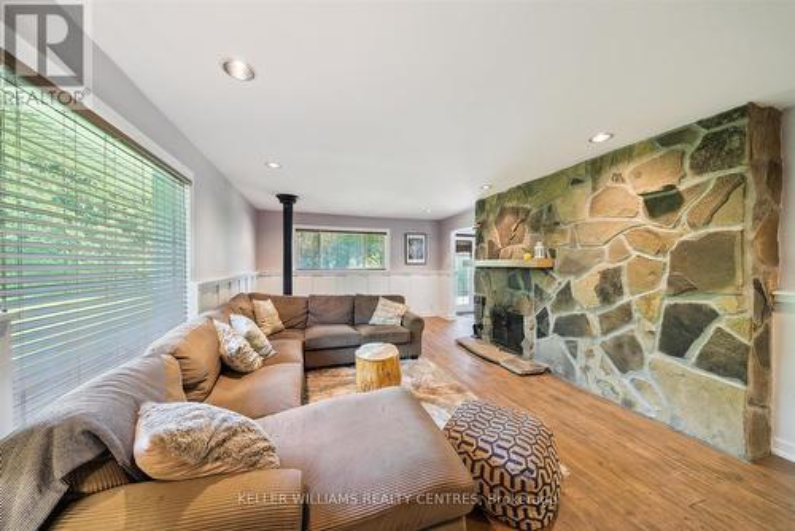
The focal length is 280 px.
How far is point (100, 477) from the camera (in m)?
0.827
